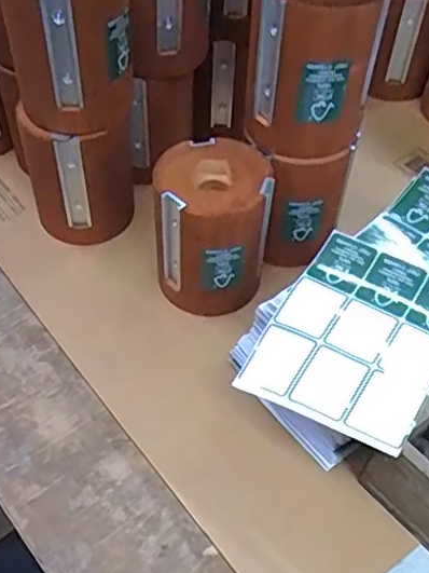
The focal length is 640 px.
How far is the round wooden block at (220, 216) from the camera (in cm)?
45.4
